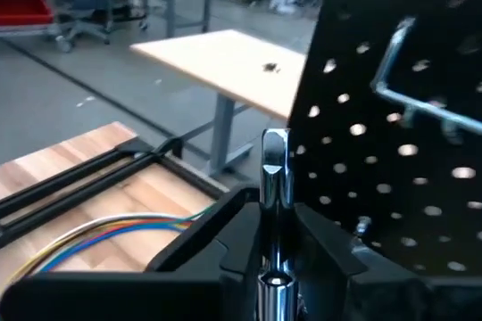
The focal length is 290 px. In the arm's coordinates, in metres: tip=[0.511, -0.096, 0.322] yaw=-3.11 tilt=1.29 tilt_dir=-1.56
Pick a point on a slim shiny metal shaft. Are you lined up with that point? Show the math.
Slim shiny metal shaft: at (273, 169)
Spot straight below the gripper: (276, 209)
Offset right in the picture ~ -0.004 m
Offset up in the picture ~ -0.004 m
Picture right, in the arm's axes = (cos(yaw), sin(yaw)) = (cos(-3.11), sin(-3.11)) = (-1.000, -0.032)
Picture up, in the arm's axes = (-sin(yaw), cos(yaw)) = (0.032, -1.000)
Move = offset right * picture right + offset up * picture up = -0.004 * (-1.000, -0.032) + (-0.004) * (0.032, -1.000) = (0.004, 0.004) m
New position = tip + move = (0.511, -0.096) + (0.004, 0.004) = (0.515, -0.092) m
Length of the move = sqrt(0.004**2 + 0.004**2) = 0.006 m
Lined up (within 0.02 m)? 0.006 < 0.02, so yes
